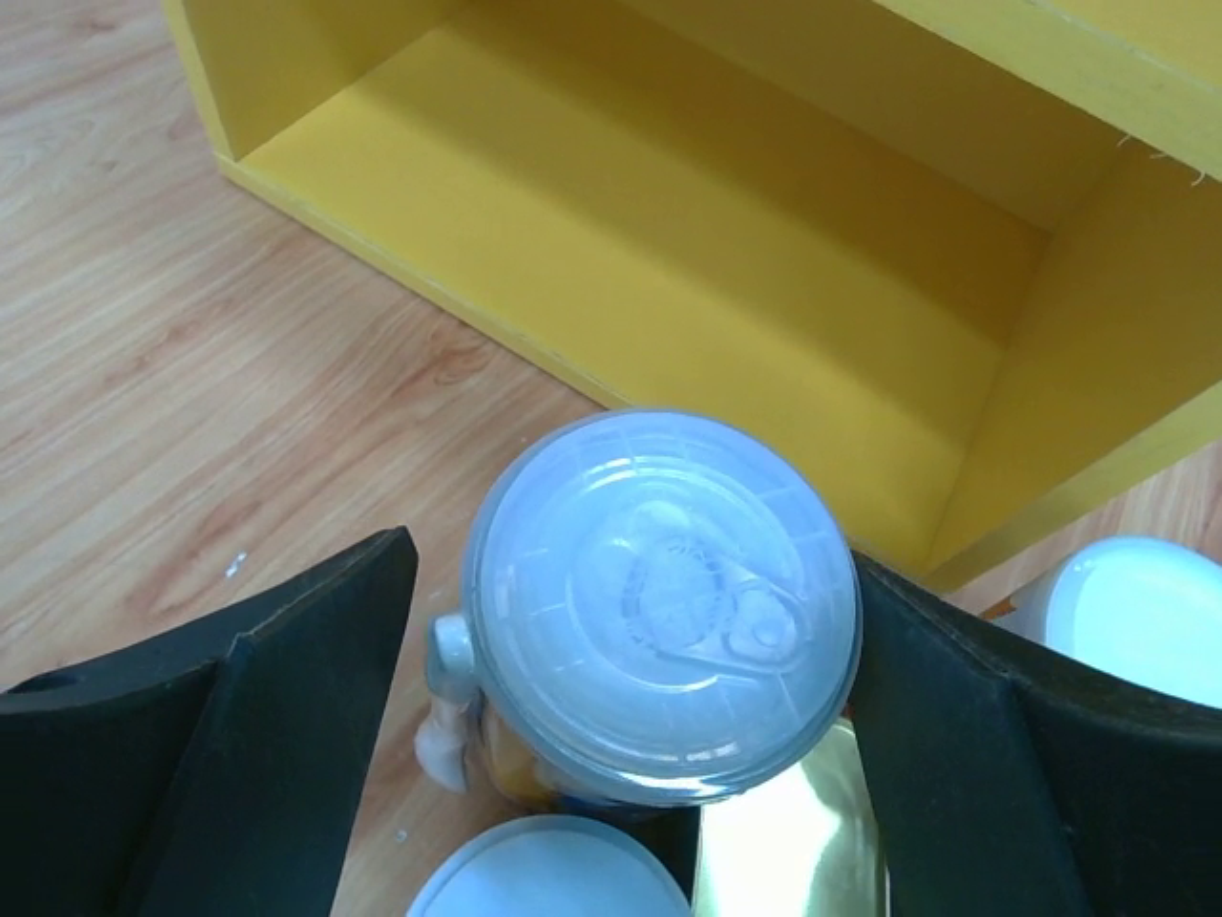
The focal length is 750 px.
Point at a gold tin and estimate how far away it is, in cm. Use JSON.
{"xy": [791, 849], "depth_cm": 19.0}
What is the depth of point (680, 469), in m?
0.13
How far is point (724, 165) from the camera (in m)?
0.36
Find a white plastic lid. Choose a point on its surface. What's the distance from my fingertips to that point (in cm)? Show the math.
Where the fingertips would meet: at (618, 558), depth ≈ 14.9 cm
White plastic lid: at (663, 610), depth ≈ 11.5 cm
Ahead = object depth - fingertip depth = 11.5 - 14.9 = -3.4 cm
Right of the fingertips ≈ 0.7 cm
Down from the fingertips ≈ 0.4 cm
Straight-line distance = sqrt(ahead^2 + right^2 + down^2) = sqrt((-3.4)^2 + 0.7^2 + 0.4^2) = 3.5 cm
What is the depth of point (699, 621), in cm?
11.5
